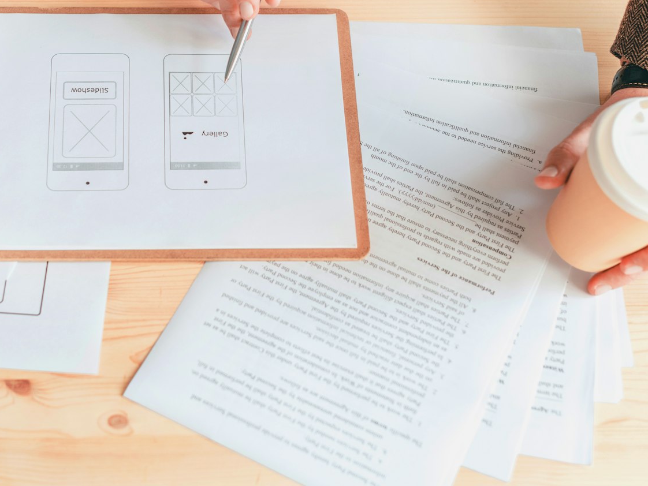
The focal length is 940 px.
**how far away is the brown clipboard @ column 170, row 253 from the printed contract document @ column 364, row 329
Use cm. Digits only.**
13.5

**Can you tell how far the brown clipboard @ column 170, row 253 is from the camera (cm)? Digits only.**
61.8

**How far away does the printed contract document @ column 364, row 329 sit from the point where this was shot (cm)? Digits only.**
60.2

